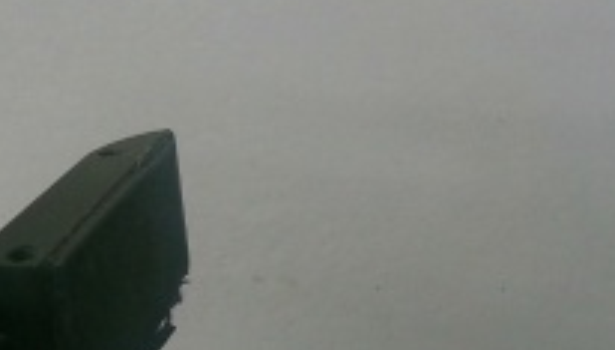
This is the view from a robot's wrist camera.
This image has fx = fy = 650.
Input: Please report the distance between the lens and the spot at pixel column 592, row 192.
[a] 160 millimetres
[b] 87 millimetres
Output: a
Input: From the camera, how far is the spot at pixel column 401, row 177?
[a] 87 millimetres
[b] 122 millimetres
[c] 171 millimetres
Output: c
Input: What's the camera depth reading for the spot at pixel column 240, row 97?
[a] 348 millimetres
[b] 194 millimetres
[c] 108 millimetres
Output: b
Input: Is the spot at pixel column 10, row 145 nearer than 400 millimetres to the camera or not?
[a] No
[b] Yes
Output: b
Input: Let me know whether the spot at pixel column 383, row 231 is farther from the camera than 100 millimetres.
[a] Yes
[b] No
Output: a
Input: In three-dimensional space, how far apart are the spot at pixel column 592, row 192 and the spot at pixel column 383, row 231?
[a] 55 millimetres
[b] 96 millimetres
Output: a
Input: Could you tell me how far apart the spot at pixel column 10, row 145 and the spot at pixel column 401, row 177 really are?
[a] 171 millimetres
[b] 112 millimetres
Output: b
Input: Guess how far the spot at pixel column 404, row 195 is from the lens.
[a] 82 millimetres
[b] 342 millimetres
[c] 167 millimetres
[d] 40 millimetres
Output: c
